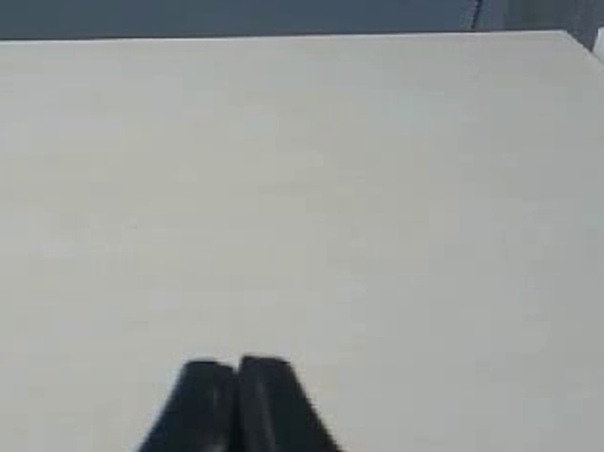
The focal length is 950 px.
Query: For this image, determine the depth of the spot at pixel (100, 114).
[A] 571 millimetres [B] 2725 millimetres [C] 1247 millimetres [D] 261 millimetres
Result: [A] 571 millimetres
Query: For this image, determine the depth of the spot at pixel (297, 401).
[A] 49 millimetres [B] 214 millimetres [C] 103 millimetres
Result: [C] 103 millimetres
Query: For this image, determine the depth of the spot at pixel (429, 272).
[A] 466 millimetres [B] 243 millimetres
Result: [A] 466 millimetres
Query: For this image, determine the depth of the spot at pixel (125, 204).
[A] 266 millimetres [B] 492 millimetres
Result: [B] 492 millimetres
